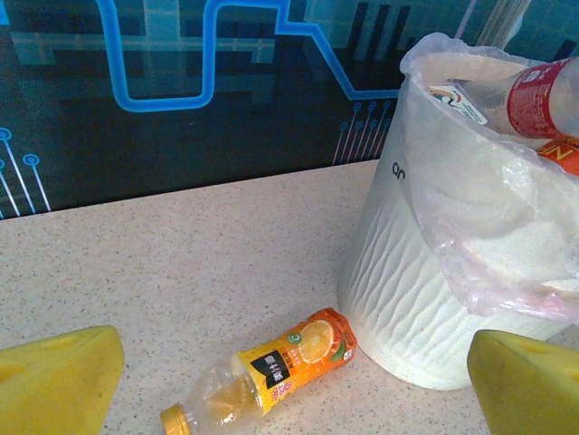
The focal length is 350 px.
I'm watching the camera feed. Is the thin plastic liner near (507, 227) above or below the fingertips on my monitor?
above

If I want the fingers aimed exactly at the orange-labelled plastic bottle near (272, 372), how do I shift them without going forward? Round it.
left 0.02 m and down 0.21 m

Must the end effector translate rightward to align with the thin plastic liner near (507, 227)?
yes

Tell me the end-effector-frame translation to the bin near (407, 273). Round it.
right 0.10 m, down 0.10 m and forward 0.18 m

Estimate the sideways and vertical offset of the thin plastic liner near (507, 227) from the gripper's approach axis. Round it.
right 0.13 m and down 0.03 m

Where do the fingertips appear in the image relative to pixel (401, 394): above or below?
above

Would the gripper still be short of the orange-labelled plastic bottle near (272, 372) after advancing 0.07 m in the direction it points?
yes

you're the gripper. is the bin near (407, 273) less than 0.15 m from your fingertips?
no

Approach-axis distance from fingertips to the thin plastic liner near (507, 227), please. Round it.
0.12 m

